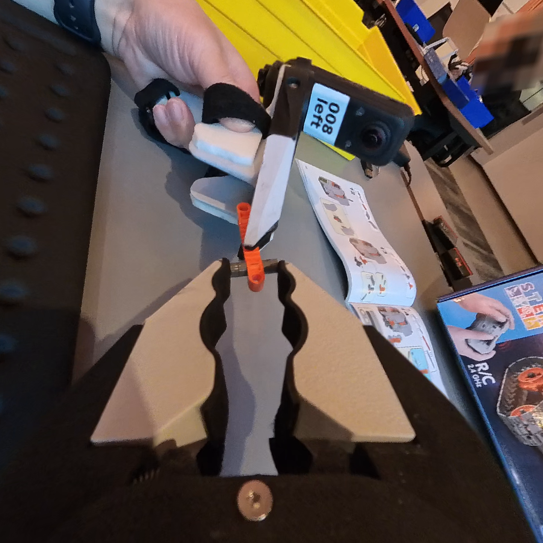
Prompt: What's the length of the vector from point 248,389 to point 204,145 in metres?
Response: Best guess: 0.144 m.

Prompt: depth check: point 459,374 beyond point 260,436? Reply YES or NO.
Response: YES

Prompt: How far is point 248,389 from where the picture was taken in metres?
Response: Around 0.183 m.

